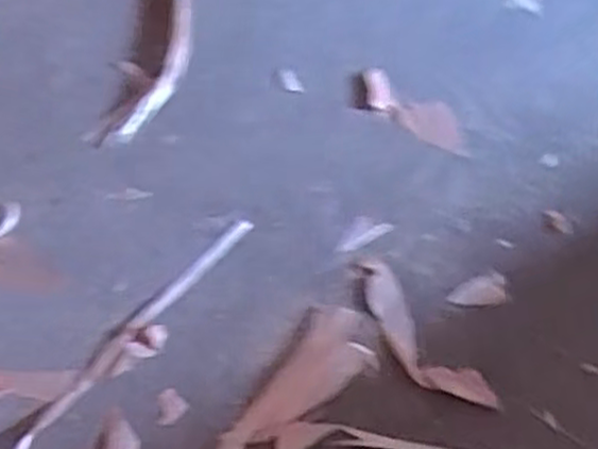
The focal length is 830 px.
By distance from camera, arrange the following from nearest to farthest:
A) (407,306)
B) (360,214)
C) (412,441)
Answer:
(412,441)
(407,306)
(360,214)

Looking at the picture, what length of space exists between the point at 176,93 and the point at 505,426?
0.839 m

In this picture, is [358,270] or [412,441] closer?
[412,441]

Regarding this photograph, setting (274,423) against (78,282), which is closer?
(274,423)

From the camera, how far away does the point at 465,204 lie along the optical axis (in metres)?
1.618

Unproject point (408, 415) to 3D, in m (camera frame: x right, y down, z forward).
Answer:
(0.170, 0.296, 1.281)

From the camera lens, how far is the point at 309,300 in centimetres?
139.5

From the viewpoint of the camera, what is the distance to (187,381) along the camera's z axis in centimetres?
131.9

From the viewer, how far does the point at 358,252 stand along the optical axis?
1.449m

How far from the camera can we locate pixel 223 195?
1.518 metres

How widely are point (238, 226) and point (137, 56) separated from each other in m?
0.513

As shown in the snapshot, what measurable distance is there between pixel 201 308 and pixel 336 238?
28.1 centimetres

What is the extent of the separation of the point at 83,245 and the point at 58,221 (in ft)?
0.207

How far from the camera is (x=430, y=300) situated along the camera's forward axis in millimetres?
1409

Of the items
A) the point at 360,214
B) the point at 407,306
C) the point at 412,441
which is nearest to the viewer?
the point at 412,441

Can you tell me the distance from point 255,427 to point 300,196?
1.480ft

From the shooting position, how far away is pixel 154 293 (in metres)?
1.429

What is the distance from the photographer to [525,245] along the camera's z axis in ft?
4.946

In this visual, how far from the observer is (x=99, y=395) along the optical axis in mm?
1296

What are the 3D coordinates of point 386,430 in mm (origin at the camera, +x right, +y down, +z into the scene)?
(135, 318, 1274)

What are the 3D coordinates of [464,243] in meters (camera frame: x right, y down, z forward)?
(0.288, 0.032, 1.435)

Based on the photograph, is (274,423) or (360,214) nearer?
(274,423)

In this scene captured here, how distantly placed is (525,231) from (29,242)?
0.910 meters
